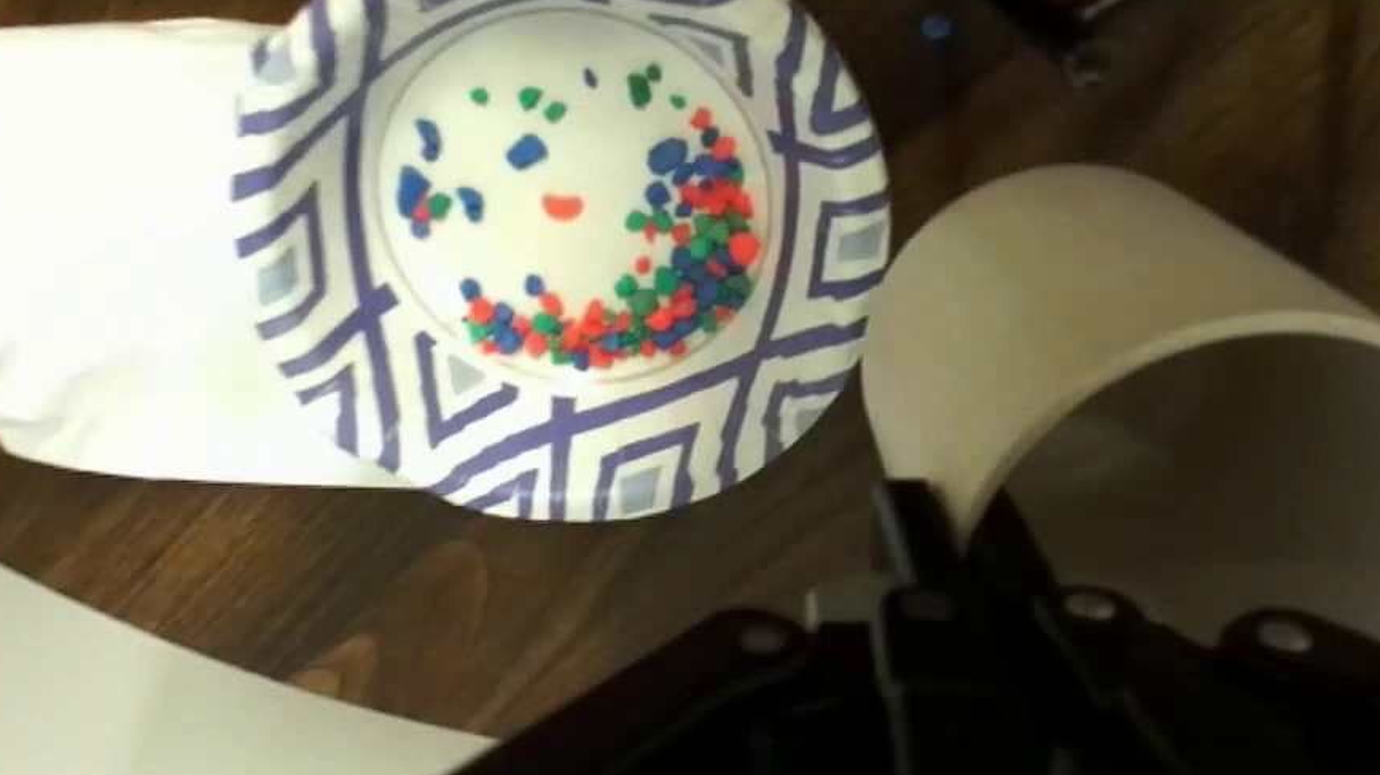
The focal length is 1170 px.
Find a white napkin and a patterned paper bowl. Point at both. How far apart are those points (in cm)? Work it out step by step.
White napkin: pixel (80, 239), depth ≈ 29.9 cm
Patterned paper bowl: pixel (814, 382), depth ≈ 29.6 cm
Gap across the image ≈ 19.1 cm
Depth gap = 29.9 − 29.6 = 0.3 cm
Distance = √(gap across the image² + depth gap²) = √(19.1² + 0.3²) = 19.1 cm
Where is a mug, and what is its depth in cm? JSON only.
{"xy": [1288, 476], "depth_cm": 20.5}
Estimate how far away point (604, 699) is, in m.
0.110
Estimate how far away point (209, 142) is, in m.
0.291
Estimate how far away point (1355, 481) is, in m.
0.191
